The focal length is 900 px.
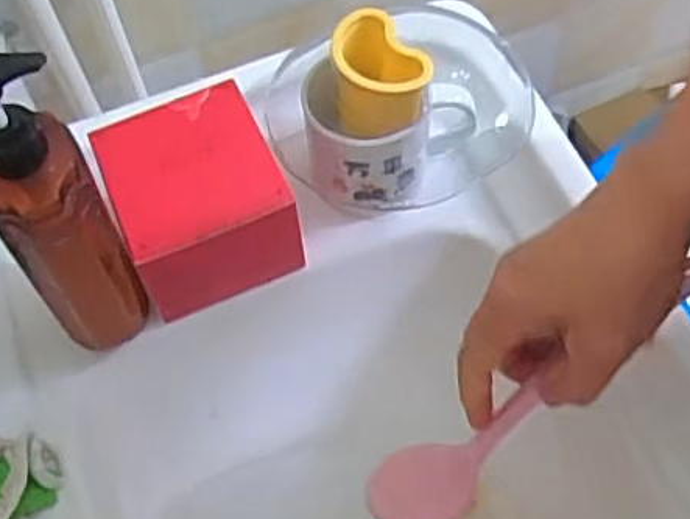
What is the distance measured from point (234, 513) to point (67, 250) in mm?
247

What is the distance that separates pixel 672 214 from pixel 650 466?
0.199 m

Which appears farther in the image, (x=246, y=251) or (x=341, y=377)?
(x=341, y=377)

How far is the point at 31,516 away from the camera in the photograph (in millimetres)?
499

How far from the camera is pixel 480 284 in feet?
1.952

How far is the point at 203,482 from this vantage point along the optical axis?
604 millimetres

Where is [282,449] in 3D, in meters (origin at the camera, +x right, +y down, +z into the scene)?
(-0.042, 0.129, 0.616)

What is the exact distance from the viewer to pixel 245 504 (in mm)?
609

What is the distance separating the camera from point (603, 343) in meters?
0.412

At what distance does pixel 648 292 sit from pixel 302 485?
30.1 cm

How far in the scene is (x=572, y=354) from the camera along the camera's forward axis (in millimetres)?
418

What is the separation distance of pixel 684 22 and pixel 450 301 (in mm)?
798

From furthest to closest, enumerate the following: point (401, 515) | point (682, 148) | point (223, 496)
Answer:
point (223, 496) → point (401, 515) → point (682, 148)

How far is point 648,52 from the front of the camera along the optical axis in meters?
1.236

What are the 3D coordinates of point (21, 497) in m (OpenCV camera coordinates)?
(-0.176, 0.129, 0.488)

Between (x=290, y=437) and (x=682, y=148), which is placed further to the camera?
(x=290, y=437)

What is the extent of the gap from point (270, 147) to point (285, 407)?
18.0 cm

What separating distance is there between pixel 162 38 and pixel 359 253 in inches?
16.47

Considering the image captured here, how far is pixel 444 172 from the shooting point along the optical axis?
1.877 ft

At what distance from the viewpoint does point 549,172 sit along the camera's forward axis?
0.577 m

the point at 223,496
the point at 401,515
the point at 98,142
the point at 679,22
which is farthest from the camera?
the point at 679,22

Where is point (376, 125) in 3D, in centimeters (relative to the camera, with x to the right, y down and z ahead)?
(1.9, -8.2, 54.9)
